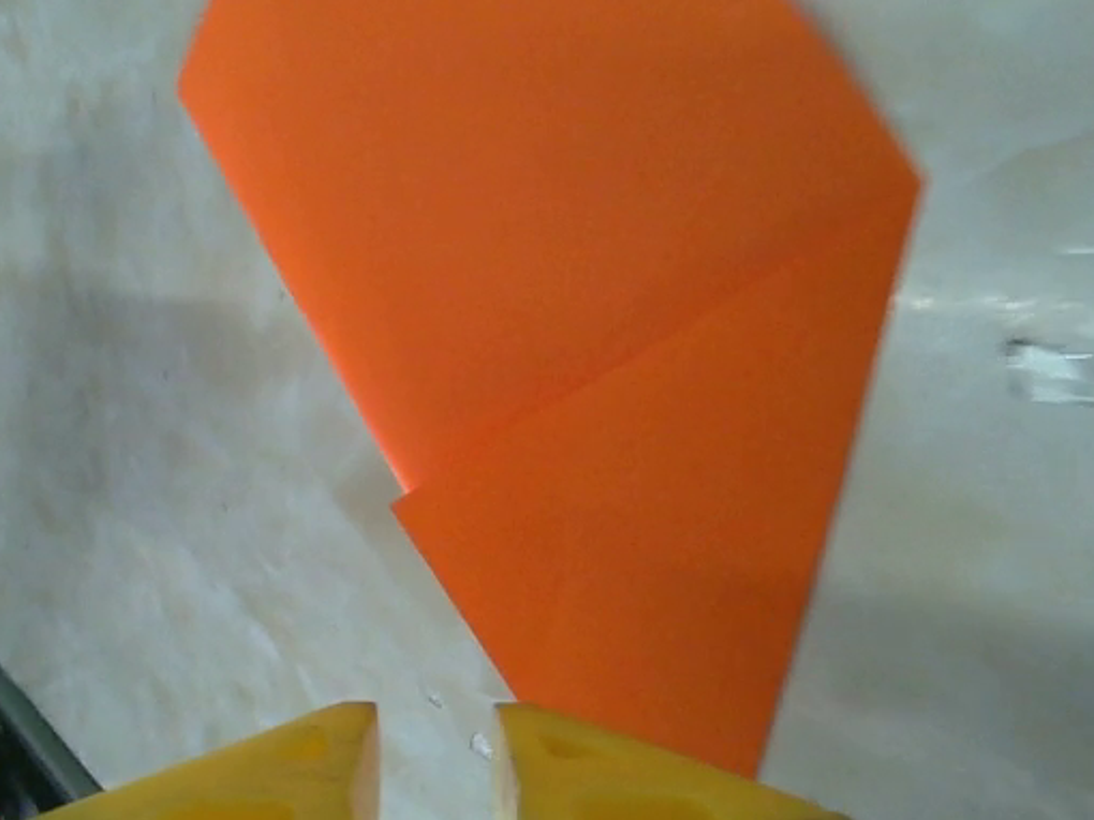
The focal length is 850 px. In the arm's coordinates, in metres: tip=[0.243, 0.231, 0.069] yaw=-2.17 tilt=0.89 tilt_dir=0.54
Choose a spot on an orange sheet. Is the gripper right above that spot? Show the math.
Orange sheet: pixel (552, 164)
Going straight down, the gripper lands at: (706, 622)
Offset right in the image ≈ -0.026 m
Offset up in the image ≈ 0.072 m
Image right, in the arm's axes = (cos(yaw), sin(yaw)) = (cos(-2.17), sin(-2.17)) = (-0.564, -0.826)
Image up, in the arm's axes = (-sin(yaw), cos(yaw)) = (0.826, -0.564)
Move = offset right × image right + offset up × image up = -0.026 × (-0.564, -0.826) + 0.072 × (0.826, -0.564) = (0.074, -0.019) m
Goal = tip + move = (0.243, 0.231) + (0.074, -0.019) = (0.317, 0.212) m
Distance to move = √(0.074² + (-0.019)²) = 0.076 m
Lined up (within 0.02 m)? 0.076 ≥ 0.02, so no
